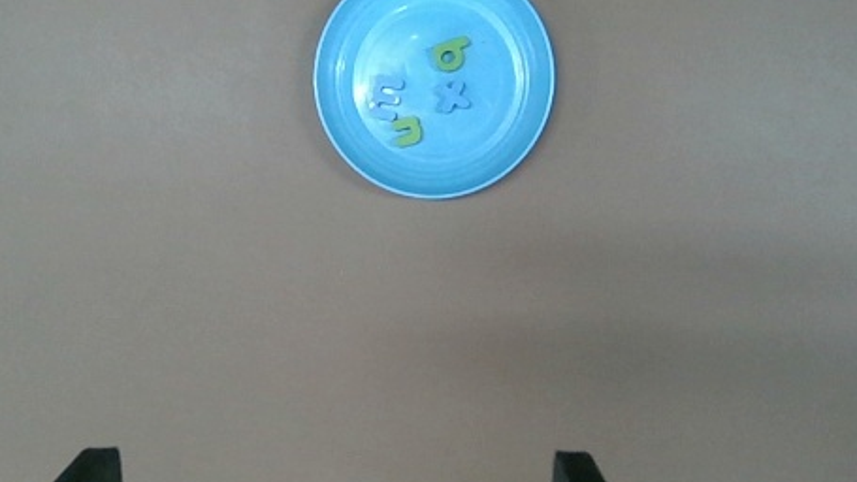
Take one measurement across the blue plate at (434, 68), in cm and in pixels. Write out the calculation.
Physical size ≈ 19.9 cm
Edges: (315, 78), (554, 78)
Size in pixels = 554 - 315 = 239 px
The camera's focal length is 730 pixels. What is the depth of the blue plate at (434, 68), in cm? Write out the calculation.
Depth = focal length · physical size / size in pixels = 730 · 19.9 / 239 = 60.8 cm
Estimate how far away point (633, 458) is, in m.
0.653
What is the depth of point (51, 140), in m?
0.643
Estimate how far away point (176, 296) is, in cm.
65.2
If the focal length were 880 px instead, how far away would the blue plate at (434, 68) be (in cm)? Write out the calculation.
Depth = focal length · physical size / size in pixels = 880 · 19.9 / 239 = 73.3 cm
